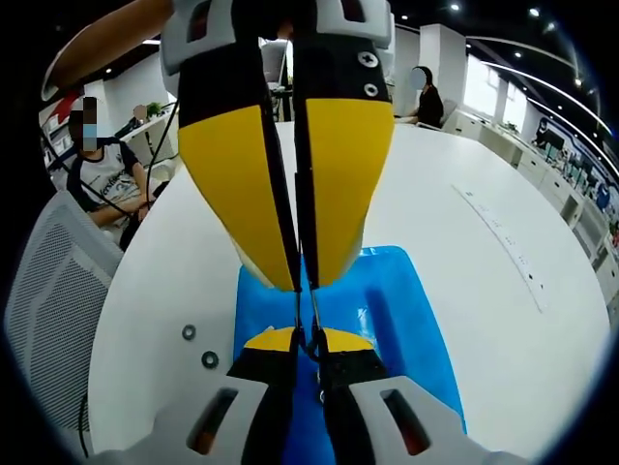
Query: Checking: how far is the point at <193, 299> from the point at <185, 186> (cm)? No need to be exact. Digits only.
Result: 26
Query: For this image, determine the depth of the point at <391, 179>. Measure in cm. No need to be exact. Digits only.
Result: 32
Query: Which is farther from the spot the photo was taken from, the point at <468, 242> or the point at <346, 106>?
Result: point at <468, 242>
